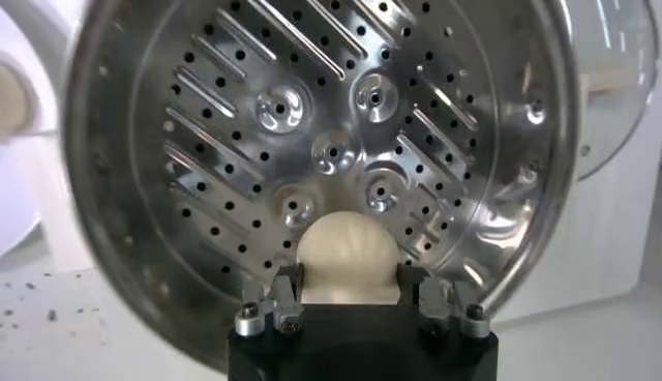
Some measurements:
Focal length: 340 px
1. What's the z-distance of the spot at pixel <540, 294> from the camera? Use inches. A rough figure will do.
20
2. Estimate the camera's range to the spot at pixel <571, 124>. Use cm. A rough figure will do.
24
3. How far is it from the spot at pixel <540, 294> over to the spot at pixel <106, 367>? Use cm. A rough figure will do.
61
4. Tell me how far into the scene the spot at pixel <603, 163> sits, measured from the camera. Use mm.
481
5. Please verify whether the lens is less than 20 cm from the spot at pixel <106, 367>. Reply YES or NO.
NO
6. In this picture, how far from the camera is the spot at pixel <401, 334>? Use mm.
142
